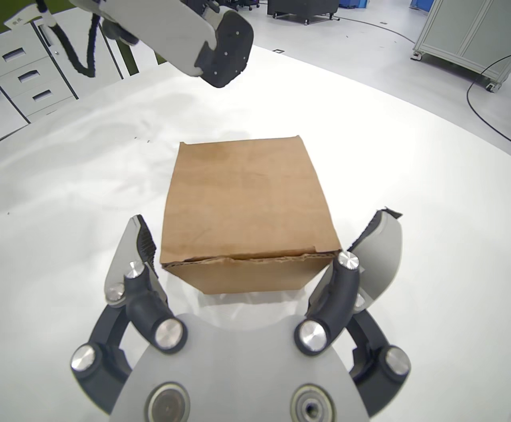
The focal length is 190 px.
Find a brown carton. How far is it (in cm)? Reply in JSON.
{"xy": [247, 221], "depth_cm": 9.3}
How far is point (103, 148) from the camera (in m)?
0.258
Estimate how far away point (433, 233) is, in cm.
17.2
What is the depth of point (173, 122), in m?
0.278
